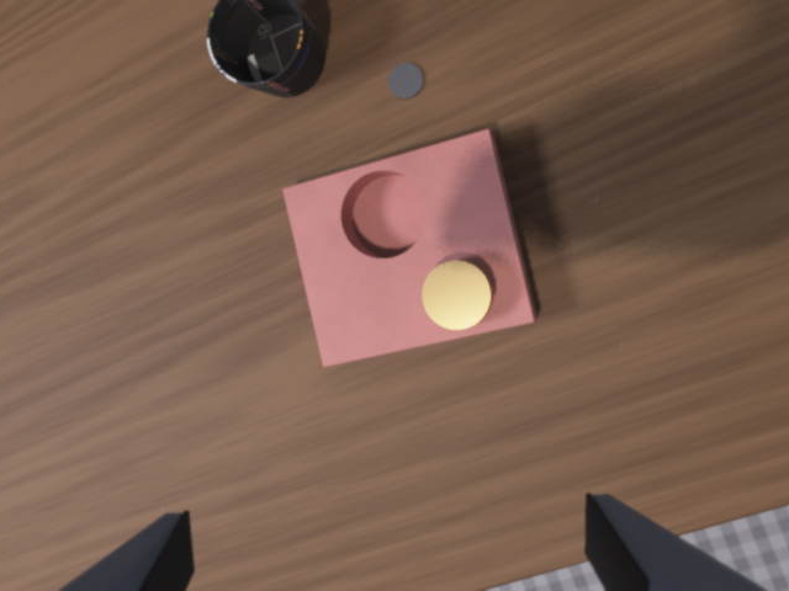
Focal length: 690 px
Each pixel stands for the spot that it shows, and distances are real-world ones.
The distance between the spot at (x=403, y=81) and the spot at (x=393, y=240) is 9.0 centimeters.
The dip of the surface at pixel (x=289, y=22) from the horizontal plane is 0°.
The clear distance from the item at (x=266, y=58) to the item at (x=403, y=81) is 4.1 centimeters.
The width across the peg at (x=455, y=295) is 3.5 centimeters.
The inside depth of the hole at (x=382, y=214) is 2.1 centimeters.
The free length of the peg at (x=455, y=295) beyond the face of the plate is 1.5 centimeters.
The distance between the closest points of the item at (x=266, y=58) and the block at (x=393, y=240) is 5.3 centimeters.
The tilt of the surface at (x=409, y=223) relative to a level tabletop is 0°.
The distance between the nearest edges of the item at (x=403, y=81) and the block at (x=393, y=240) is 3.4 centimeters.
